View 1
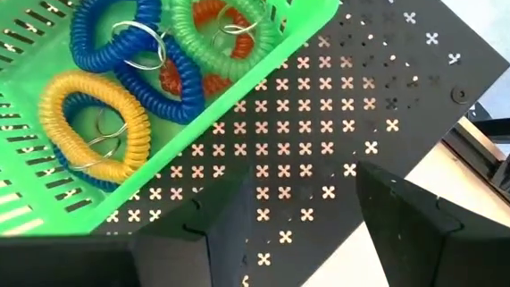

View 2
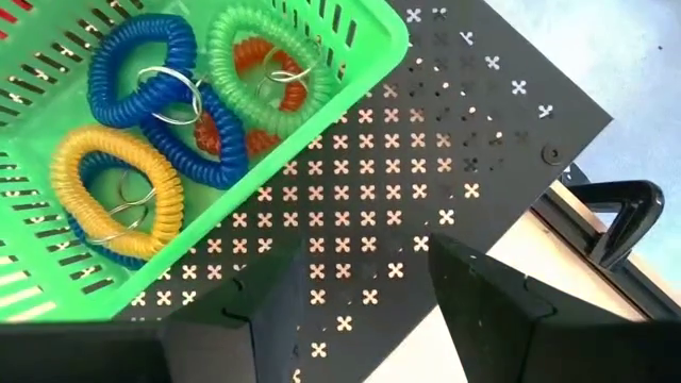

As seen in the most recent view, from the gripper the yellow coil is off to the left.
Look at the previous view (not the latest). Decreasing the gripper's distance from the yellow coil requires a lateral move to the left.
